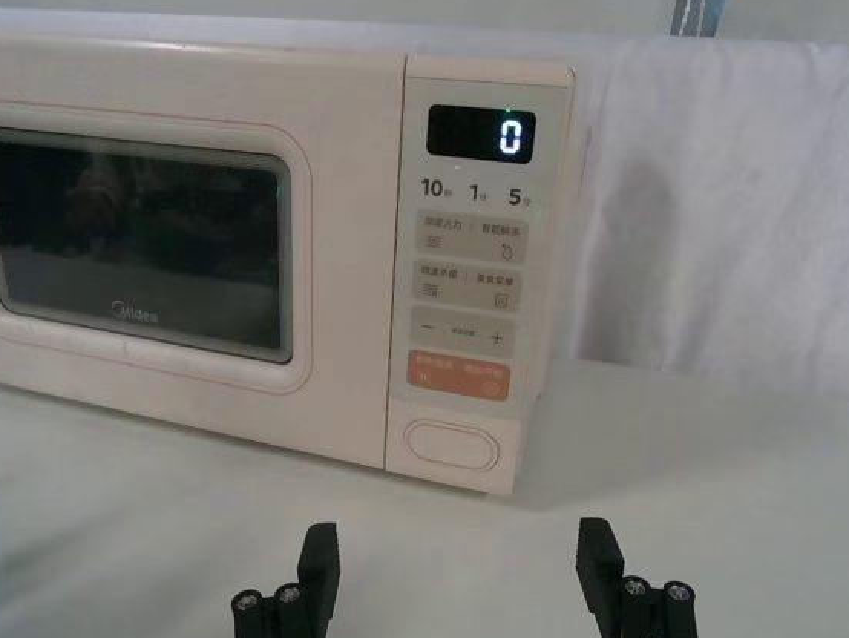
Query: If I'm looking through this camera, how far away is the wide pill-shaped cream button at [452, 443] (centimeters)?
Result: ~35.7cm
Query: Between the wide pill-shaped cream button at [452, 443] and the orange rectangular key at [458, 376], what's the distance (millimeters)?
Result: ~44mm
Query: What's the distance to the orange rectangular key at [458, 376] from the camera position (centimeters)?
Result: ~34.0cm
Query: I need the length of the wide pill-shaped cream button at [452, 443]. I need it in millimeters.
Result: ~57mm
